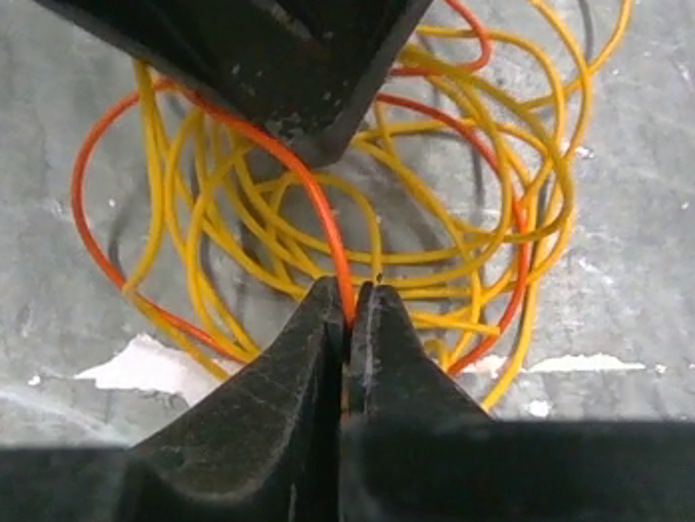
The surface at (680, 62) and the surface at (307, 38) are 11.8 cm apart.
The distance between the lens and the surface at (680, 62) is 20.3 cm.
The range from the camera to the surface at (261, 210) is 17.6 cm.
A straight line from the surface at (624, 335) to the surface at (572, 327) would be 1.2 cm long.
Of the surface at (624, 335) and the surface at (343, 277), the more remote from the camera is the surface at (624, 335).
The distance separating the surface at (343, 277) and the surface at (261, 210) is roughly 4.0 cm.
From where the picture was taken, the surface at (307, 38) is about 12.3 cm away.
